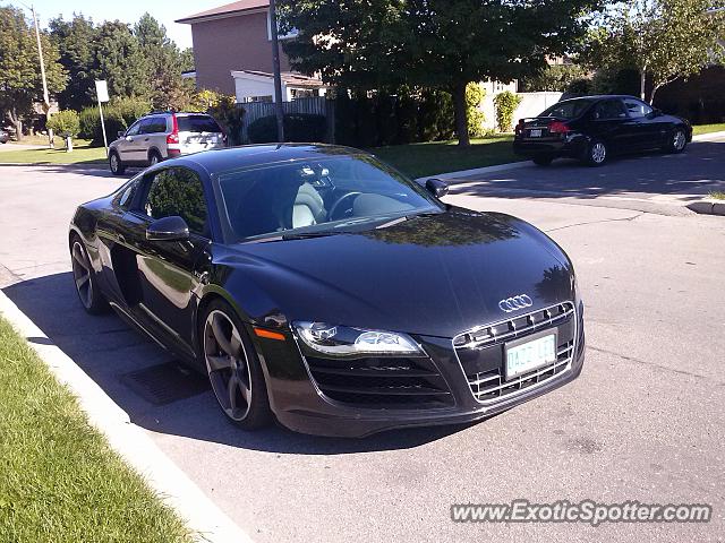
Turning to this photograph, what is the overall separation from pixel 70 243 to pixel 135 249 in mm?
2017

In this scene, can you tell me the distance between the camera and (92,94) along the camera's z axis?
60.8m

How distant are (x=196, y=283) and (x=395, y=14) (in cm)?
1571

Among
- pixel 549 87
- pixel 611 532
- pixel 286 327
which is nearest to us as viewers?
pixel 611 532

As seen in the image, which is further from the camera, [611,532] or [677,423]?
[677,423]

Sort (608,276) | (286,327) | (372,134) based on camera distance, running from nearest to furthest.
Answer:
(286,327) < (608,276) < (372,134)

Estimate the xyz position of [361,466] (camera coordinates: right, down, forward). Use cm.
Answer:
(0, 95, 352)

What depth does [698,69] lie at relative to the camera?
26594 mm

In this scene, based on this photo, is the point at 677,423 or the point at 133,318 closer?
the point at 677,423

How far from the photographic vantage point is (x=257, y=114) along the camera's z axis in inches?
1019

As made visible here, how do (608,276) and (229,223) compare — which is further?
(608,276)

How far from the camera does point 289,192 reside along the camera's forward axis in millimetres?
4613

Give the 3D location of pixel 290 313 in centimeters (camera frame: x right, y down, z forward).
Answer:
(-34, 20, 345)

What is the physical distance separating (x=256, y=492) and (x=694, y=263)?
5.58 metres

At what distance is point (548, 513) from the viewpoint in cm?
307

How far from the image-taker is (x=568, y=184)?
13648 millimetres

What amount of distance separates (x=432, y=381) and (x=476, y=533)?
0.69 m

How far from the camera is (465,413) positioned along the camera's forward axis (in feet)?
11.0

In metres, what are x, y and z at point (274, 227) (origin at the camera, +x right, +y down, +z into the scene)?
(-0.53, -0.27, 4.41)

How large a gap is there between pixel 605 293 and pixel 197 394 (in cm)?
361

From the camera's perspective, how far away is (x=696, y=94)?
1187 inches

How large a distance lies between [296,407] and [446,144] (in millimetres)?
22102

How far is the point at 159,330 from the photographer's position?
482cm
